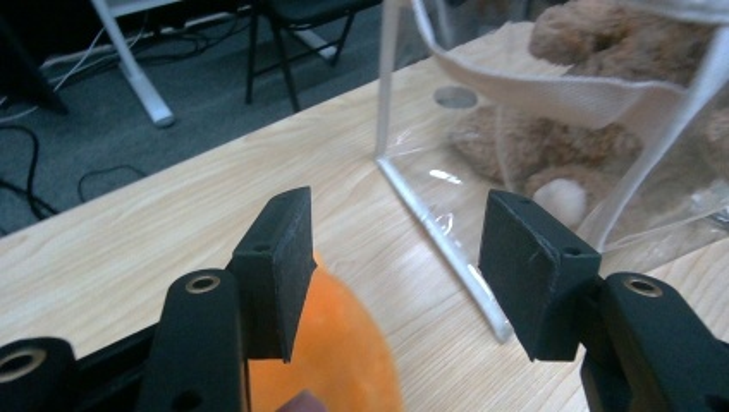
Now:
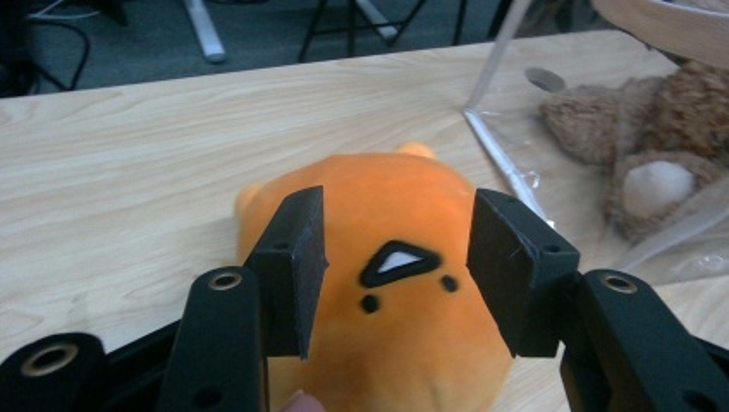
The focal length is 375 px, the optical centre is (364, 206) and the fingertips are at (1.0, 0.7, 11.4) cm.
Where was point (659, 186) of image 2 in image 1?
[559, 208]
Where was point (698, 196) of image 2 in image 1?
[591, 215]
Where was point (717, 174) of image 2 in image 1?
[605, 189]
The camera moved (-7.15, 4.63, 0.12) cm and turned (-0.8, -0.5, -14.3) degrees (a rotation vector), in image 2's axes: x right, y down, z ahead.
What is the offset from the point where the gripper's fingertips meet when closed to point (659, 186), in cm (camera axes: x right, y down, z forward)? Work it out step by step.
Same point in image 1: (559, 208)
Lens distortion: small
Corrected for the turn = (559, 208) rotated by (0.8, 0.5, 14.3) degrees = (557, 252)
Parallax in x = 557 - 659 = -102 px
Pixels from centre = 557 - 364 = 193 px
Depth = (focal length * move right - pixels from centre * move ahead) / parallax = (375 * (-7.15) - 193 * 0.12) / (-102) = (-2681.25 - 23.16) / (-102) = -2704.41 / (-102) = 26.5 cm
Right of the camera ≈ 21.1 cm
Down from the camera ≈ -1.5 cm
From the fingertips = (right, down, depth) - fingertips = (21.1, -1.5, 26.5) - (1.0, 0.7, 11.4) = (20.1, -2.2, 15.1) cm
Would closing now pinch that exact spot? no
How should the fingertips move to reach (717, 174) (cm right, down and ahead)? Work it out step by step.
Same point in image 1: (605, 189)
Lens distortion: small
Corrected for the turn = (605, 189) rotated by (0.8, 0.5, 14.3) degrees = (607, 244)
Parallax in x = 607 - 717 = -110 px
Pixels from centre = 607 - 364 = 243 px
Depth = (focal length * move right - pixels from centre * move ahead) / parallax = (375 * (-7.15) - 243 * 0.12) / (-110) = (-2681.25 - 29.16) / (-110) = -2710.41 / (-110) = 24.6 cm
Right of the camera ≈ 23.4 cm
Down from the camera ≈ -2.2 cm
From the fingertips = (right, down, depth) - fingertips = (23.4, -2.2, 24.6) - (1.0, 0.7, 11.4) = (22.4, -2.9, 13.2) cm
Would closing now pinch that exact spot? no
